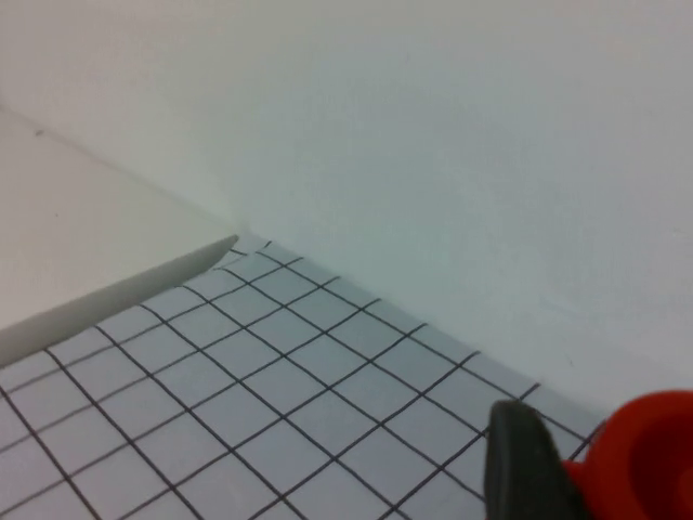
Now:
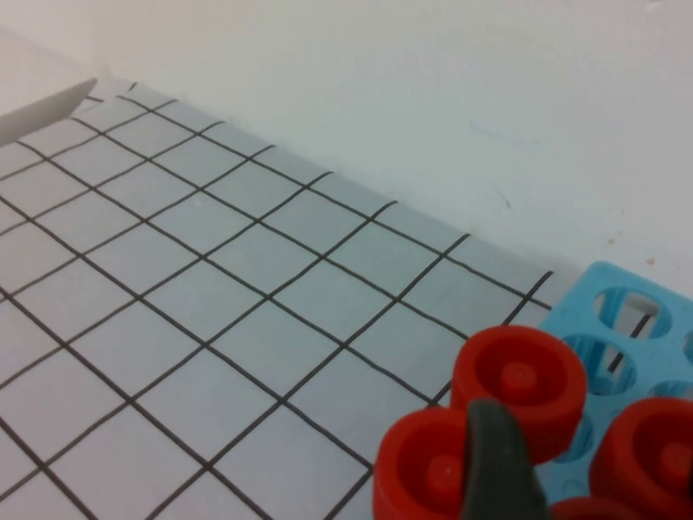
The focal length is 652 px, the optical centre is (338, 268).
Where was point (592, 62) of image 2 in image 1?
[633, 269]
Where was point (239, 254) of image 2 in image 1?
[357, 387]
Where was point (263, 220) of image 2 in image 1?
[374, 361]
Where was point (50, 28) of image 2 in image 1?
[204, 194]
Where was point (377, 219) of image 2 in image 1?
[464, 366]
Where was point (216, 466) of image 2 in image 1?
out of view
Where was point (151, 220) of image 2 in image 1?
[288, 355]
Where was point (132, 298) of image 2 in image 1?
[278, 417]
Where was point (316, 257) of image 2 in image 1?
[417, 394]
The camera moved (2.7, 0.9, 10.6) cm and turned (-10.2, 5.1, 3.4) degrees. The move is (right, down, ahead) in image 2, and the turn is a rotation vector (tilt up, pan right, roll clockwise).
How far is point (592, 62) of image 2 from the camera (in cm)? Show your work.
Same point in image 1: (633, 269)
Lens distortion: small
Without the rotation = (633, 269) rotated by (10.2, -5.1, -3.4) degrees = (566, 138)
Parallax in y = 138 − 62 = 76 px
Pixels from centre = 138 − 268 = -130 px
Depth = (focal length × move down − pixels from centre × move ahead) ÷ parallax = (652 × 0.9 − (-130) × 10.6) ÷ 76 = (586.8 − (-1378)) ÷ 76 = 1964.8 ÷ 76 = 25.9 cm
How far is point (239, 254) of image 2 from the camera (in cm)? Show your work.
Same point in image 1: (357, 387)
Lens distortion: small
Without the rotation = (357, 387) rotated by (10.2, -5.1, -3.4) degrees = (302, 270)
Parallax in x = 302 − 239 = 63 px
Pixels from centre = 302 − 338 = -36 px
Depth = (focal length × move right − pixels from centre × move ahead) ÷ parallax = (652 × 2.7 − (-36) × 10.6) ÷ 63 = (1760.4 − (-381.6)) ÷ 63 = 2142 ÷ 63 = 34.0 cm
